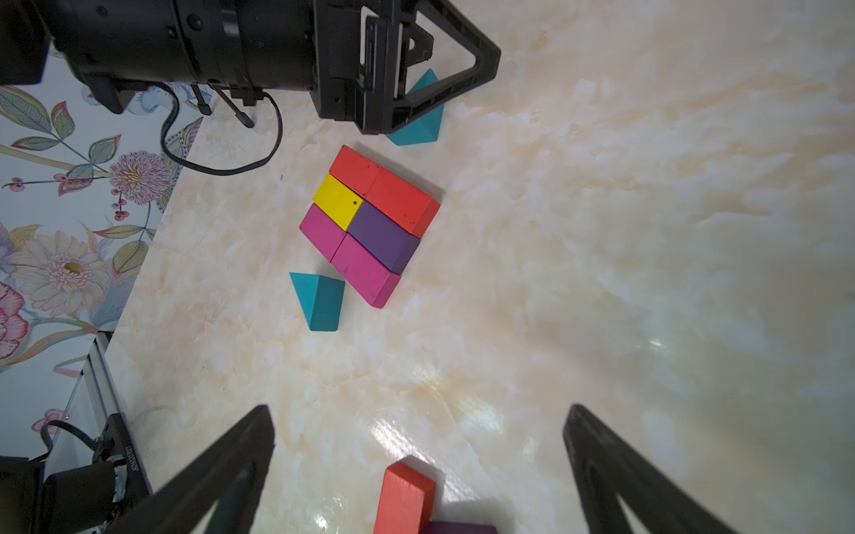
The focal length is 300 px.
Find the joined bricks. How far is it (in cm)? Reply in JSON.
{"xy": [370, 221], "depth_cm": 24.3}
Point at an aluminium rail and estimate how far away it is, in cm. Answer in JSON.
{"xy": [106, 374], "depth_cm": 48.5}
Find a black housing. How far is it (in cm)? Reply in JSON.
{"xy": [122, 454], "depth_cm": 37.9}
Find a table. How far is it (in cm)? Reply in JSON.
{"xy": [601, 231], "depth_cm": 17.0}
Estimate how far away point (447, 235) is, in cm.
22.1
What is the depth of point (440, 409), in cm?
19.4
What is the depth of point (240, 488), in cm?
7.8
